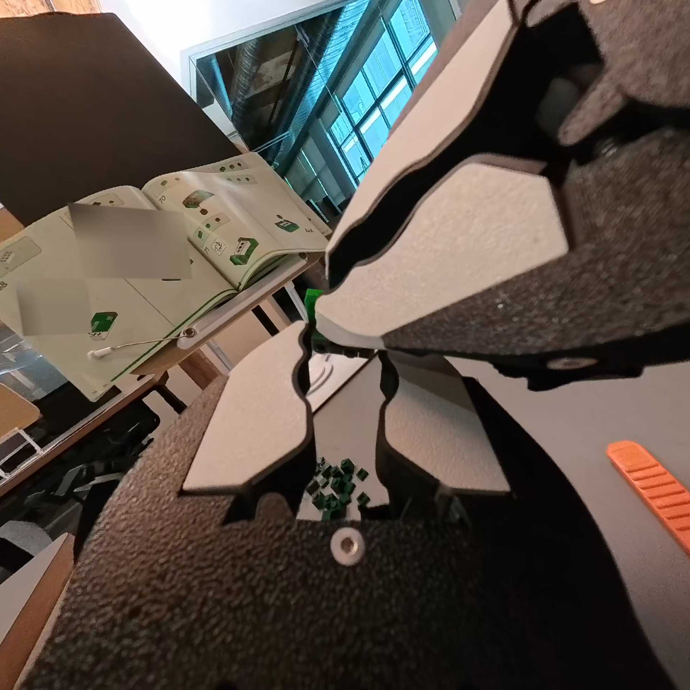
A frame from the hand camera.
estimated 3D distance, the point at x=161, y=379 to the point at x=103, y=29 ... 156.3 cm
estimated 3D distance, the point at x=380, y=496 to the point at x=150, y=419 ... 242.3 cm
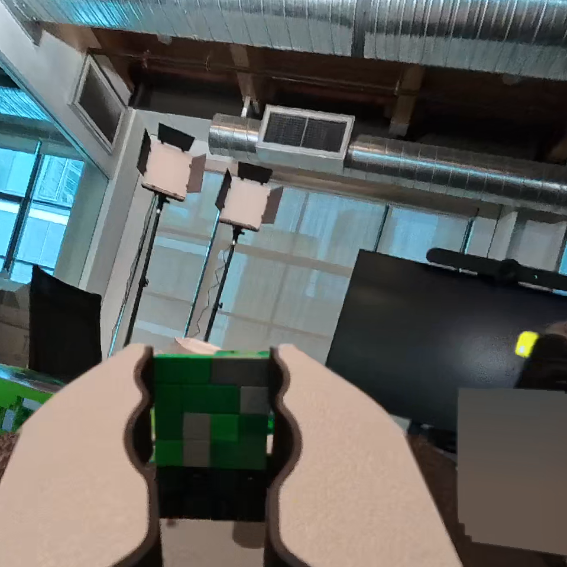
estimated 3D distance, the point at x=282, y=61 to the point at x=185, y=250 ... 180.2 cm
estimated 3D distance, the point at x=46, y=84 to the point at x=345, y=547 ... 420.0 cm
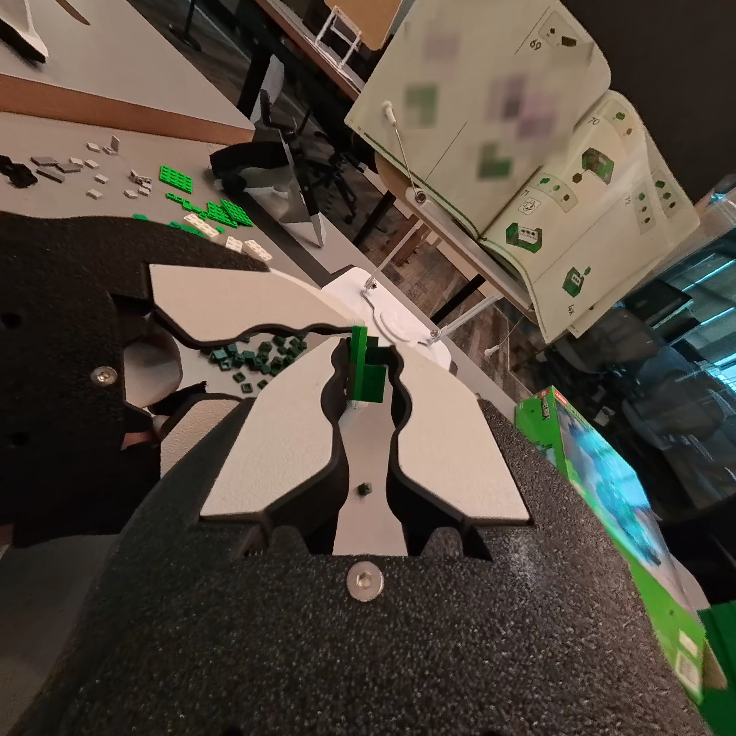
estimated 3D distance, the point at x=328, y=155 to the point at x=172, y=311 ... 380.3 cm
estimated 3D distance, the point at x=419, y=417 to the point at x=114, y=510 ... 9.6 cm
